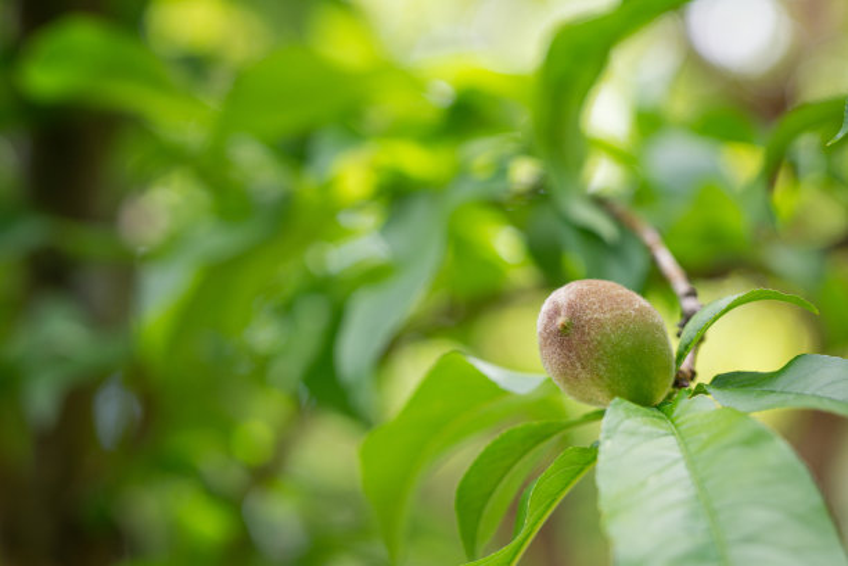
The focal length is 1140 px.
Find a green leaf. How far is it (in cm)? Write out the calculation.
Location: (390, 292)
Edge pixels: (345, 386), (434, 200)
Size in pixels = √((434 - 345)² + (386 - 200)²) = 206 px
True size ≈ 6.5 cm
Depth = focal length × true size / size in pixels = 1140 × 6.5 / 206 = 36.0 cm
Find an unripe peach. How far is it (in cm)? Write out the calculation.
Location: (604, 344)
Edge pixels: (545, 303), (668, 387)
Size in pixels = √((668 - 545)² + (387 - 303)²) = 149 px
True size ≈ 3.2 cm
Depth = focal length × true size / size in pixels = 1140 × 3.2 / 149 = 24.5 cm
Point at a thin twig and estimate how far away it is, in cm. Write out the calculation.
Location: (669, 275)
Edge pixels: (615, 203), (693, 380)
Size in pixels = √((693 - 615)² + (380 - 203)²) = 193 px
True size ≈ 4.8 cm
Depth = focal length × true size / size in pixels = 1140 × 4.8 / 193 = 28.4 cm
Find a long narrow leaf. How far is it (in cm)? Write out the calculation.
Location: (502, 477)
Edge pixels: (459, 530), (595, 411)
Size in pixels = √((595 - 459)² + (530 - 411)²) = 181 px
True size ≈ 4.2 cm
Depth = focal length × true size / size in pixels = 1140 × 4.2 / 181 = 26.5 cm
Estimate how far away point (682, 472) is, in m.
0.21
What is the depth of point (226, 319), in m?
0.47
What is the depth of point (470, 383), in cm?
26.9
